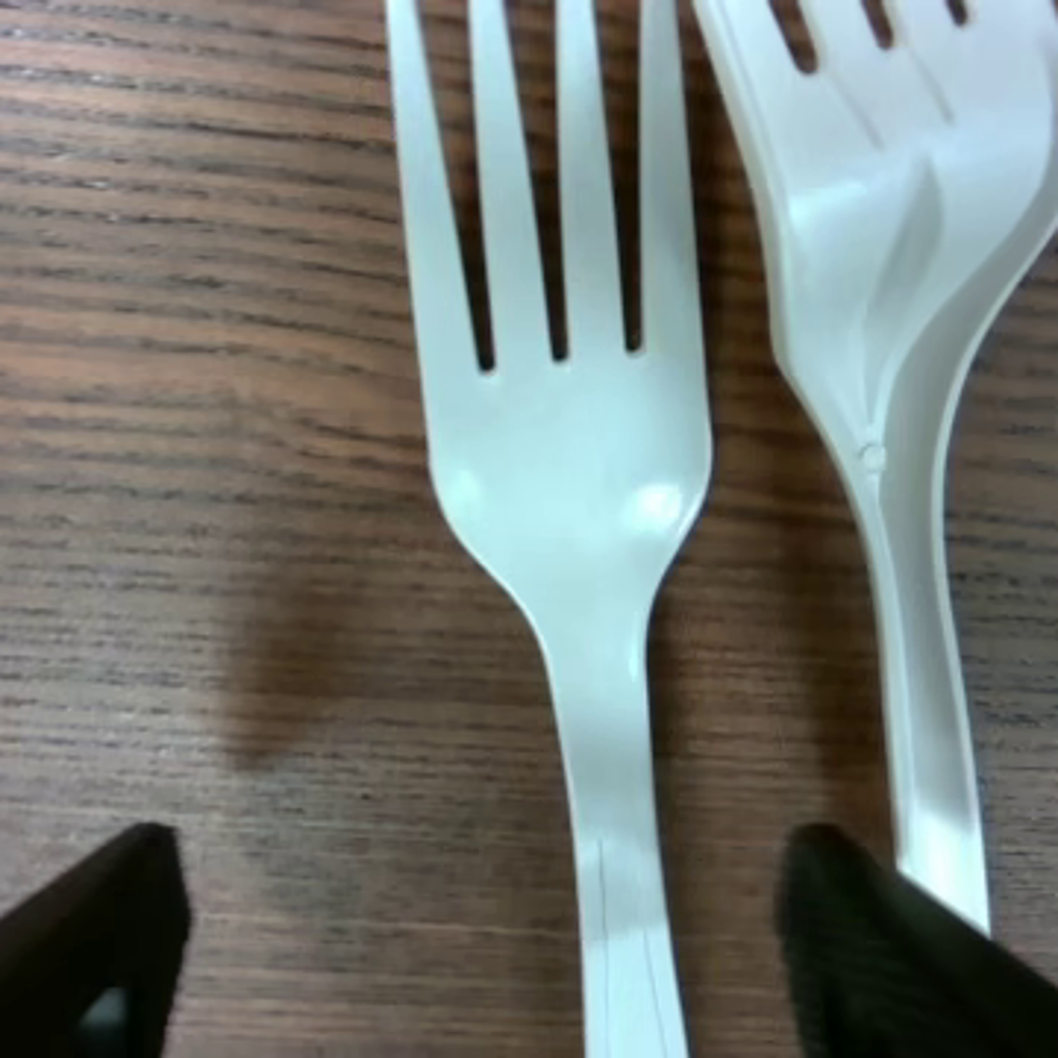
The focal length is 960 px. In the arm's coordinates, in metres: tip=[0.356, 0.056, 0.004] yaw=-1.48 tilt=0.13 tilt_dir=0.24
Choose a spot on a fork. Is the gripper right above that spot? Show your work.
Fork: at (565, 439)
Where the gripper would land: (486, 786)
Offset right in the image ≈ 0.007 m
Offset up in the image ≈ 0.042 m
Image right, in the arm's axes = (cos(yaw), sin(yaw)) = (cos(-1.48), sin(-1.48)) = (0.091, -0.996)
Image up, in the arm's axes = (-sin(yaw), cos(yaw)) = (0.996, 0.091)
Move = offset right · image right + offset up · image up = 0.007 · (0.091, -0.996) + 0.042 · (0.996, 0.091) = (0.042, -0.003) m
Goal = tip + move = (0.356, 0.056) + (0.042, -0.003) = (0.398, 0.053) m
Distance to move = √(0.042² + (-0.003)²) = 0.042 m
Lined up (within 0.02 m)? 0.042 ≥ 0.02, so no
